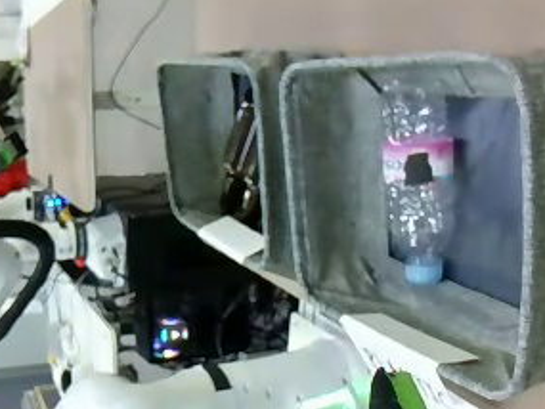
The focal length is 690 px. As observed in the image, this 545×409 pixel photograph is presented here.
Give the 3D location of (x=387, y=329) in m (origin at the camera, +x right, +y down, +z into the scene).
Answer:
(0.096, 0.102, 0.566)

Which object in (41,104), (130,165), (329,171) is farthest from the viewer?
(130,165)

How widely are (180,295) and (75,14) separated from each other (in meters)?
1.135

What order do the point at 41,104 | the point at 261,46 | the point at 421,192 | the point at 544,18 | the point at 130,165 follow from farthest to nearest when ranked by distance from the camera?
the point at 130,165 > the point at 41,104 > the point at 261,46 > the point at 421,192 > the point at 544,18

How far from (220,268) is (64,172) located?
68.3cm

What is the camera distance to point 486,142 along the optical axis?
21.37 inches

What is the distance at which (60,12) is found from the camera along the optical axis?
2004mm

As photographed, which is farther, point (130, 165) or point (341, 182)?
point (130, 165)

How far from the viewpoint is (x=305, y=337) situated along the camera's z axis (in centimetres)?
106.9

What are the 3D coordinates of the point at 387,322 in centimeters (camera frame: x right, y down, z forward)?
(9.9, 9.8, 58.2)

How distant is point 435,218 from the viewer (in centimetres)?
56.3

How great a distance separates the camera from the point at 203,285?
249.3 cm

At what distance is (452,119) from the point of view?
0.579m

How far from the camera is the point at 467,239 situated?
0.571 m

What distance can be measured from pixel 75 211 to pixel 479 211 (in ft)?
5.234

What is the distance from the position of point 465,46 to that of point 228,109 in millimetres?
449

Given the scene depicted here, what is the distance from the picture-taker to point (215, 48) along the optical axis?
102.0 centimetres

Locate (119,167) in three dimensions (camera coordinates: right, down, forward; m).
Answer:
(-0.643, -0.161, 2.899)

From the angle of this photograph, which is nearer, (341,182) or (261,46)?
(341,182)

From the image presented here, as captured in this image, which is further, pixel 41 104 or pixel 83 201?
pixel 41 104

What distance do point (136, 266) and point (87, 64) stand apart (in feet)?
1.976

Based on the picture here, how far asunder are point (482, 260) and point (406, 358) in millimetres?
104

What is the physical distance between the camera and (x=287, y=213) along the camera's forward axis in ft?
2.342
